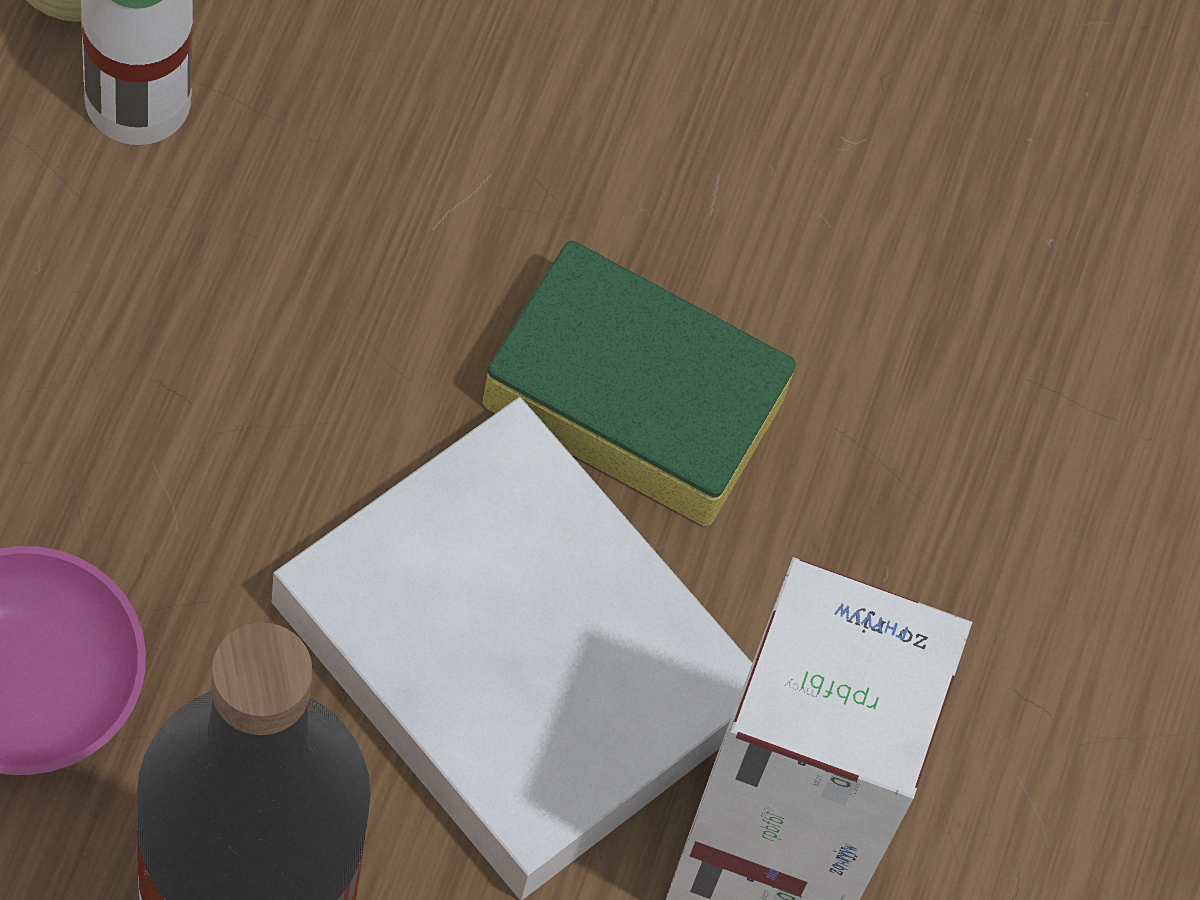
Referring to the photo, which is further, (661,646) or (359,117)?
(359,117)

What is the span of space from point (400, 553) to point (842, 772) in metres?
0.260

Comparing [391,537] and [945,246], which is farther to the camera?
[945,246]

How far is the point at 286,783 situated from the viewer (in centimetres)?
126.3

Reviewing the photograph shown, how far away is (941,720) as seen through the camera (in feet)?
5.075

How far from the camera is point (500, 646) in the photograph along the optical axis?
1.506 metres

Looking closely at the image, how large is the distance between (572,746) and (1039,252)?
302 mm

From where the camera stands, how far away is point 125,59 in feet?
5.080

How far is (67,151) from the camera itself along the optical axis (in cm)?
160.7

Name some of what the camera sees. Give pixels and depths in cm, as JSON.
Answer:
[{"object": "sponge", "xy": [640, 381], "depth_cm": 155.2}]

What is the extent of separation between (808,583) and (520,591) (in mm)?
198

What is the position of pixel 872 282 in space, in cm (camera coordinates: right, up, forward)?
(11.0, 6.7, 162.0)

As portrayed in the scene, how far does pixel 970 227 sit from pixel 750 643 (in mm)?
207

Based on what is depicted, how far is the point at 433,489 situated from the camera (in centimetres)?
152.9

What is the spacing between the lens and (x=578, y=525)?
1.529 metres

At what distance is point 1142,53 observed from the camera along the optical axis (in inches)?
65.97

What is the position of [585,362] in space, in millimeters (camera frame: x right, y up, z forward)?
(-6, 34, 1553)

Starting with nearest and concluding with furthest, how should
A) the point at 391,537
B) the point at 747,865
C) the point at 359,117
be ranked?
the point at 747,865 → the point at 391,537 → the point at 359,117
